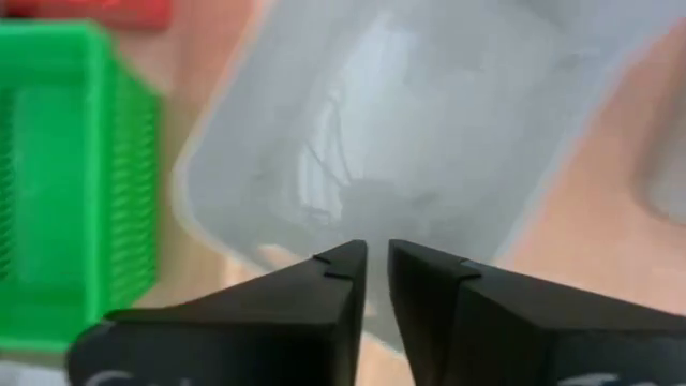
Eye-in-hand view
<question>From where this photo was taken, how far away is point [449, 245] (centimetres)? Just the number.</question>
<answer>22</answer>
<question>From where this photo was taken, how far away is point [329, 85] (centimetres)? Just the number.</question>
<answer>22</answer>
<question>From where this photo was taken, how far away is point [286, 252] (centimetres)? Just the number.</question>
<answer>22</answer>
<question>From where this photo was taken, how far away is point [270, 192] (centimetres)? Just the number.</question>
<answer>22</answer>
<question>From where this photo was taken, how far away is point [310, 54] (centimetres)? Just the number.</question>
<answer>22</answer>
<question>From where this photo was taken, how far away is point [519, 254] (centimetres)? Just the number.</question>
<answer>21</answer>
